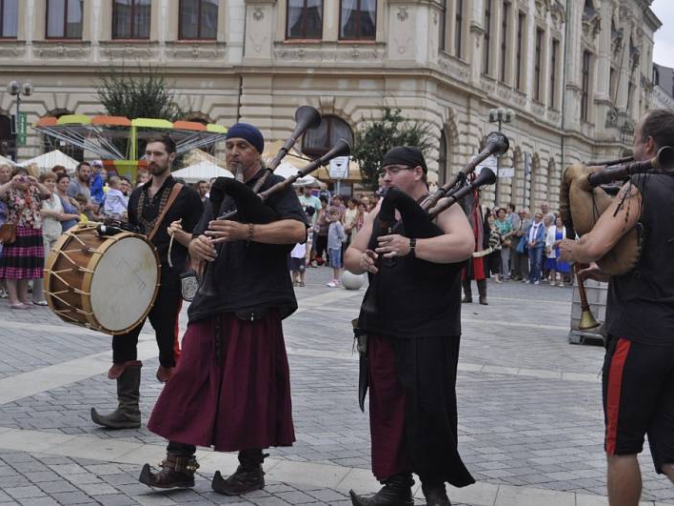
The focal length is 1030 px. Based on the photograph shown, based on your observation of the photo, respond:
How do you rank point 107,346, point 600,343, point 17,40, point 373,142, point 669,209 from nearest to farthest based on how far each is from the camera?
point 669,209 < point 107,346 < point 600,343 < point 373,142 < point 17,40

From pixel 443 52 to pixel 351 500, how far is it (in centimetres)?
3227

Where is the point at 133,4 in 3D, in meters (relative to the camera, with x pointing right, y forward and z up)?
(-7.25, 36.92, 8.86)

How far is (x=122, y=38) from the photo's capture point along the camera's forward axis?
36867 mm

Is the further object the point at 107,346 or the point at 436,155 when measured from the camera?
the point at 436,155

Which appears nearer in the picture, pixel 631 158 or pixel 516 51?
pixel 631 158

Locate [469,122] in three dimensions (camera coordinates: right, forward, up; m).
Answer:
(5.00, 38.81, 4.91)

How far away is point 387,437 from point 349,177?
88.7 feet

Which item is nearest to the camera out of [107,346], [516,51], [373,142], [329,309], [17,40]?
[107,346]

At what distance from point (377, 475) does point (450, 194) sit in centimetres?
145

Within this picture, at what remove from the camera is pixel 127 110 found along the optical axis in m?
32.5

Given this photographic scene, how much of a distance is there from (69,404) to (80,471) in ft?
6.02

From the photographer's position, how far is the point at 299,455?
6.25m

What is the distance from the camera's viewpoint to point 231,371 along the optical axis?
538cm

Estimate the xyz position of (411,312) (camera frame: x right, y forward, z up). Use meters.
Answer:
(0.37, 5.08, -0.29)

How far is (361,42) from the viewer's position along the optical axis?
3459 cm

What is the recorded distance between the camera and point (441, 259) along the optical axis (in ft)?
16.4

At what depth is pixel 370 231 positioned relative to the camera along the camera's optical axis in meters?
5.35

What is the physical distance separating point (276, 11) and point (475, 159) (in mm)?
30981

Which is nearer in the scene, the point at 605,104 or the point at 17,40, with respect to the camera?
the point at 17,40

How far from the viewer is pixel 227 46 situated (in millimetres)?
35653

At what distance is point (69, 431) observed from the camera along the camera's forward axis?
21.8 ft

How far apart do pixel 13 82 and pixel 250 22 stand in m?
8.11
